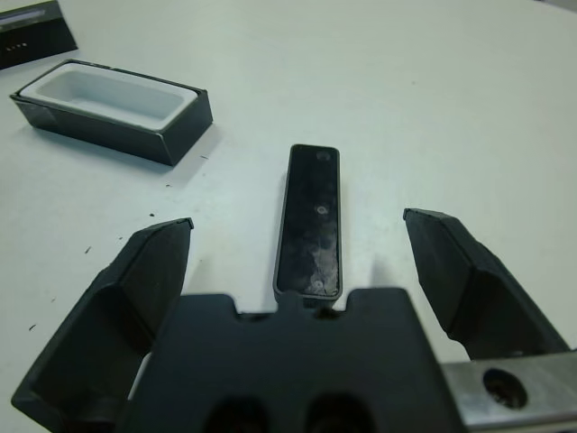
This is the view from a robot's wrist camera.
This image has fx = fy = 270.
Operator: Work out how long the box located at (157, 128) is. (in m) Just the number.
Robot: 0.110
